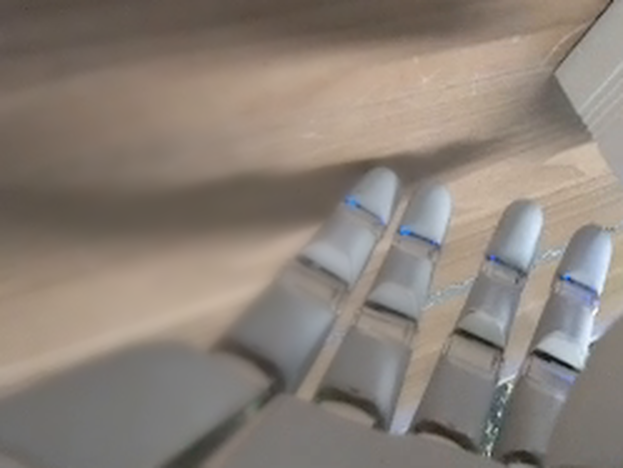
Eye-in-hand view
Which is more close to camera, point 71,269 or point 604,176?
Point 71,269.
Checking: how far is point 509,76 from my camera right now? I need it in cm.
17.3 cm.
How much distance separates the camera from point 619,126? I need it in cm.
15.8 cm.
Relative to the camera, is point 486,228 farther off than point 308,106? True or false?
True.
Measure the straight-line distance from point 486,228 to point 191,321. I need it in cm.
13.4 cm.
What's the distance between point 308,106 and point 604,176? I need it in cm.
17.8 cm.
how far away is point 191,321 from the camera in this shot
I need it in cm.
22.9 cm.
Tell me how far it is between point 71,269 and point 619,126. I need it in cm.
16.3 cm.
